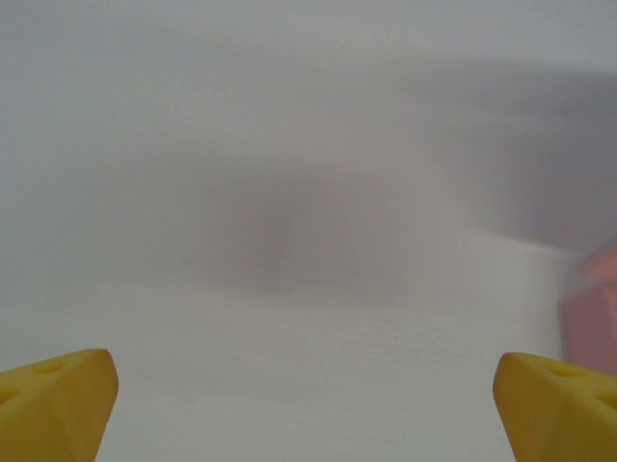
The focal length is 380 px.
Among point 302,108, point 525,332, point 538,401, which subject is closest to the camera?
point 538,401

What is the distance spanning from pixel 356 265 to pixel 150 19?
262 mm

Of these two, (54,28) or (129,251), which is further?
(54,28)

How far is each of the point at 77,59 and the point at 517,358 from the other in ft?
1.14

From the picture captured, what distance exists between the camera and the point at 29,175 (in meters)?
0.26

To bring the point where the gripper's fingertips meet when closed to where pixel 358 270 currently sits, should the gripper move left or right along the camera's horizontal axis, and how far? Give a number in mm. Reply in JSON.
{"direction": "right", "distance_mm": 33}

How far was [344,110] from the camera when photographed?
290 millimetres

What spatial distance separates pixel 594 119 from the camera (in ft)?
0.99

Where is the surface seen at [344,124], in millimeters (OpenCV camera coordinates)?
(30, -81, 286)

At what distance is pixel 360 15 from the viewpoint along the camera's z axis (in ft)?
1.06

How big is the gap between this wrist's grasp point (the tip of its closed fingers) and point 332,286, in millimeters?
153

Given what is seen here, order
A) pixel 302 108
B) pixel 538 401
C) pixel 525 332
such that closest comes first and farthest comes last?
1. pixel 538 401
2. pixel 525 332
3. pixel 302 108

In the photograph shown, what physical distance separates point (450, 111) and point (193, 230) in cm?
21.6

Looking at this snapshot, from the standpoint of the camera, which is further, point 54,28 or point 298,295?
point 54,28

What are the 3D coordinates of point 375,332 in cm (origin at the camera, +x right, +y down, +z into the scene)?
(4.4, 6.4, 23.8)

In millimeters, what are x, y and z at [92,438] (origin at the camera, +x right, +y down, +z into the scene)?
(-48, 47, 84)

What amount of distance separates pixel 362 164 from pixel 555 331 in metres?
0.17

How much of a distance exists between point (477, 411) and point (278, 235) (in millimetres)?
165

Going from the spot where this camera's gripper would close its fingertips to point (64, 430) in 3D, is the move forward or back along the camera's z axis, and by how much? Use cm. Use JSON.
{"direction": "back", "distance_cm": 1.8}

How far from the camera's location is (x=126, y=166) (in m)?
0.27

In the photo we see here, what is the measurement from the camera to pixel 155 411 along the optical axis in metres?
0.22

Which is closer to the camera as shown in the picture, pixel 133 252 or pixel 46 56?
pixel 133 252

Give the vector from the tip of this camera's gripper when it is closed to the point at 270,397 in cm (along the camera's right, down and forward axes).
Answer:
(-2.2, 6.4, 13.0)

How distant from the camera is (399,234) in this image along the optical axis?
0.26 meters

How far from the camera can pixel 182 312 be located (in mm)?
236

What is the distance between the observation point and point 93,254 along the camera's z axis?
0.24 m

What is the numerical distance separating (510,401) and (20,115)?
1.118 ft
